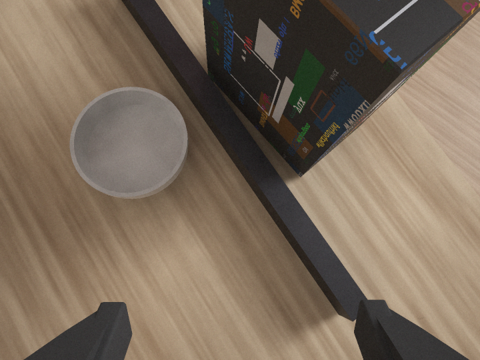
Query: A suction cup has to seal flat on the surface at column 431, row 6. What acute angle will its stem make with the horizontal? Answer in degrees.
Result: 90
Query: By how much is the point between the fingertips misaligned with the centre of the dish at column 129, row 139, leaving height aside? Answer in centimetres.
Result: 11
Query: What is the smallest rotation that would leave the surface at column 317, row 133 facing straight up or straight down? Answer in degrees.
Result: 90
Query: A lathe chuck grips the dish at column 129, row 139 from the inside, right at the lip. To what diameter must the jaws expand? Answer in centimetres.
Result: 7
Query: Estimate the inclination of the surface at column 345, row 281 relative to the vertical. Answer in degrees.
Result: 90
